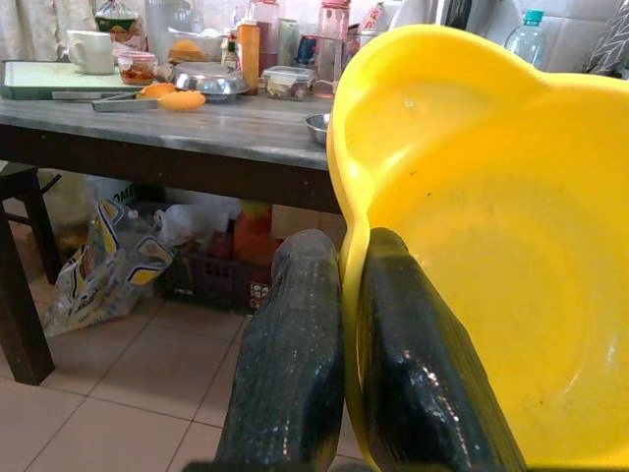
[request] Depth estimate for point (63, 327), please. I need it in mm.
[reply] Estimated at 1144 mm.
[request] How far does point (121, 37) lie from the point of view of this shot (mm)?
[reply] The camera is 1063 mm from point (121, 37).
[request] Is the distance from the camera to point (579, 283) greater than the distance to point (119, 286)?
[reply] Nope
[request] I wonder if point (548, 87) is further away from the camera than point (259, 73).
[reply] Nope
